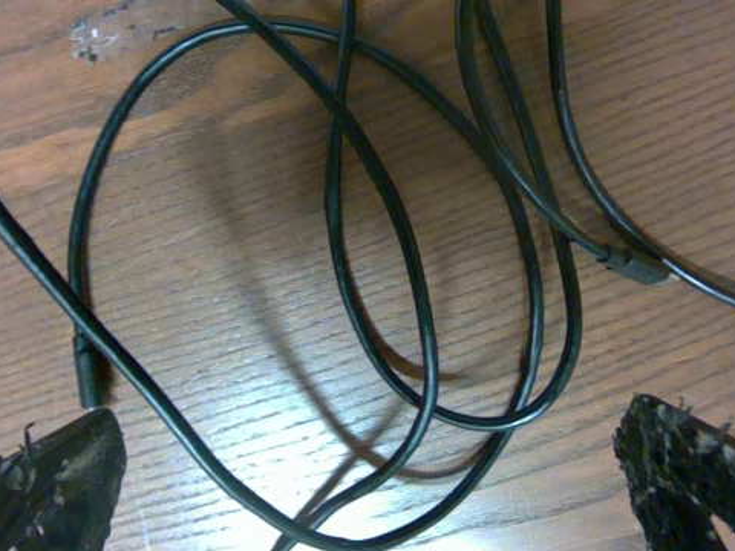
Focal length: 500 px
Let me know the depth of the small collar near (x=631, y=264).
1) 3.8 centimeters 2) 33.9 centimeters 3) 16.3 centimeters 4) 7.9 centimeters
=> 3
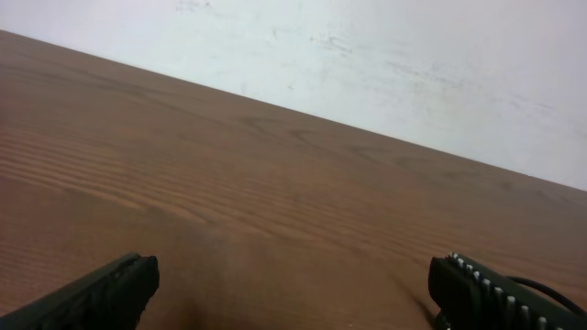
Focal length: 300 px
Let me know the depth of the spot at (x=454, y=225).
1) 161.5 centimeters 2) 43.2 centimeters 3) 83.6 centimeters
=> 2
